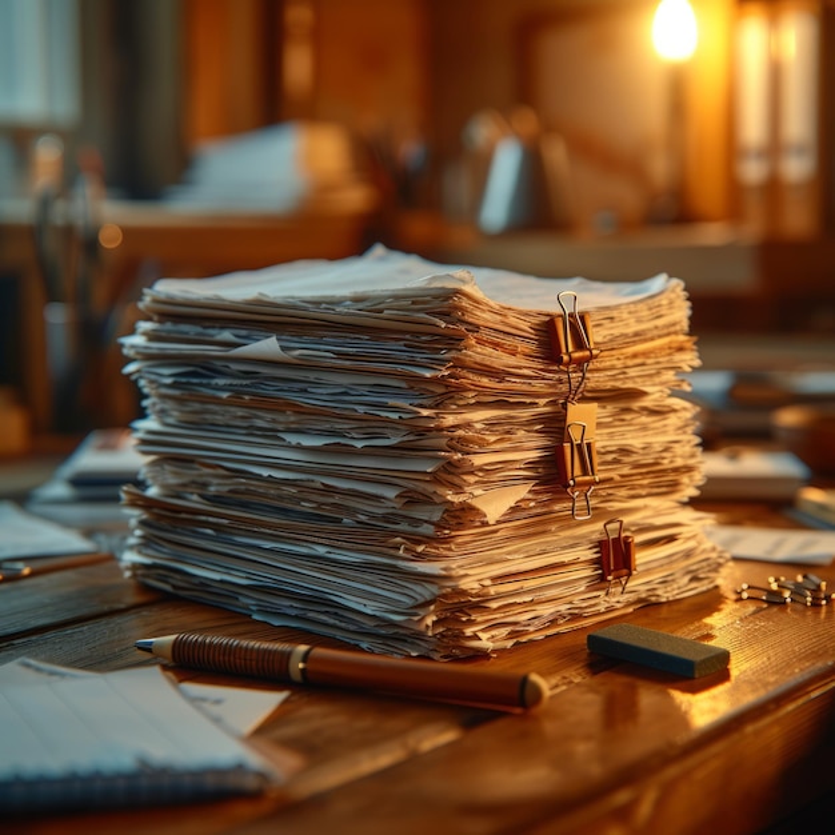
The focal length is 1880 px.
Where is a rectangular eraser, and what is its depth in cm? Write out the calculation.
Position in the image: (658, 650)
Edge pixels: (587, 636), (727, 663)
Apparent span = √((727 − 587)² + (663 − 636)²) = 143 px
Actual span ≈ 5.2 cm
Distance = focal length × actual span ÷ apparent span = 1880 × 5.2 ÷ 143 = 68.4 cm
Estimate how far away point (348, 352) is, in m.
0.71
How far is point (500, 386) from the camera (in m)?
0.70
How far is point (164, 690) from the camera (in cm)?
64.6
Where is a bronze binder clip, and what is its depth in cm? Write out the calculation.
Position in the image: (579, 456)
Edge pixels: (578, 518), (580, 403)
Apparent span = √((580 − 578)² + (518 − 403)²) = 115 px
Actual span ≈ 4.4 cm
Distance = focal length × actual span ÷ apparent span = 1880 × 4.4 ÷ 115 = 71.9 cm
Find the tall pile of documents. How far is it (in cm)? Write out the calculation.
Position in the image: (419, 450)
Edge pixels: (136, 434), (696, 466)
Apparent span = √((696 − 136)² + (466 − 434)²) = 561 px
Actual span ≈ 21.8 cm
Distance = focal length × actual span ÷ apparent span = 1880 × 21.8 ÷ 561 = 73.1 cm
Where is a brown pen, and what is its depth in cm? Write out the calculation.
Position in the image: (352, 668)
Edge pixels: (136, 644), (544, 696)
Apparent span = √((544 − 136)² + (696 − 644)²) = 411 px
Actual span ≈ 14.2 cm
Distance = focal length × actual span ÷ apparent span = 1880 × 14.2 ÷ 411 = 65.0 cm
